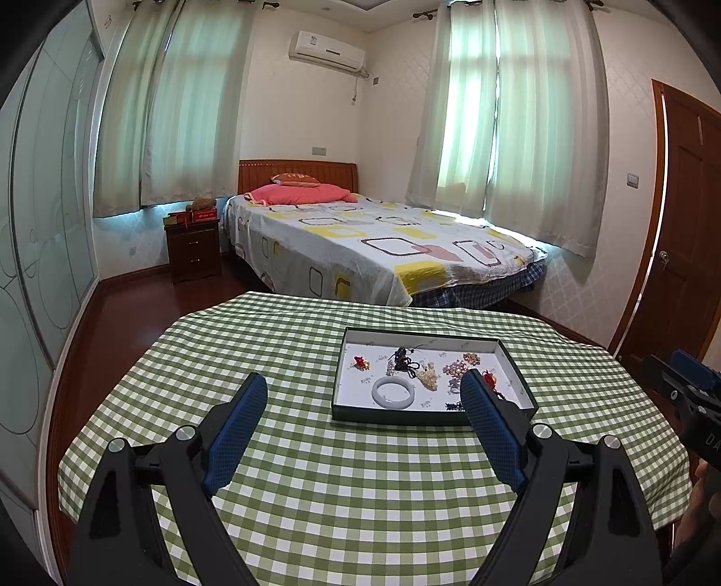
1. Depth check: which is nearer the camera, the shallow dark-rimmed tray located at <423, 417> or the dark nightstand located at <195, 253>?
shallow dark-rimmed tray
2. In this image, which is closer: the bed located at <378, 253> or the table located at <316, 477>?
table
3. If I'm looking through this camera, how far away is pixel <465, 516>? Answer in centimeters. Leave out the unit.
23.6
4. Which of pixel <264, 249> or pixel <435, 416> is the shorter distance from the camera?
pixel <435, 416>
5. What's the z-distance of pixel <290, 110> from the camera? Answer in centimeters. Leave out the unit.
221.0
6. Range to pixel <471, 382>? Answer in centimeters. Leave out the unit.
10.3
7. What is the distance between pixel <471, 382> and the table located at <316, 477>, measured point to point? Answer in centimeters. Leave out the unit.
27.4
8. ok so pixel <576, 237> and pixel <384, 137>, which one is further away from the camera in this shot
pixel <384, 137>
